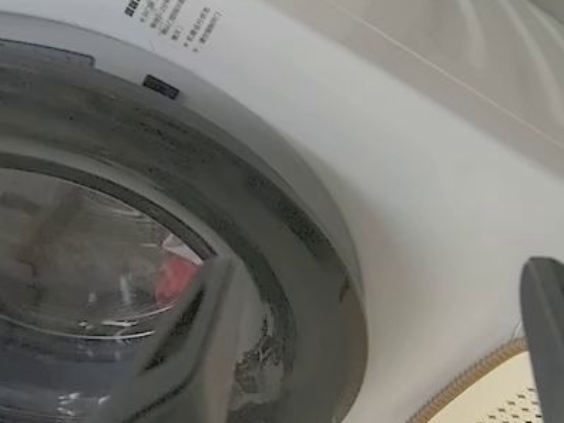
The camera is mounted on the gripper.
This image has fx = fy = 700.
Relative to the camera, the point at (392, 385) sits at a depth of 0.629 metres.
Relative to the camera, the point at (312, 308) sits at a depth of 0.492 metres.
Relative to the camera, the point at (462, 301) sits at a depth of 0.559 metres.
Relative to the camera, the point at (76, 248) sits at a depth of 0.662 metres.
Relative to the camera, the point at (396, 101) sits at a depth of 0.444 metres.
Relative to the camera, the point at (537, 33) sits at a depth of 0.773 metres.
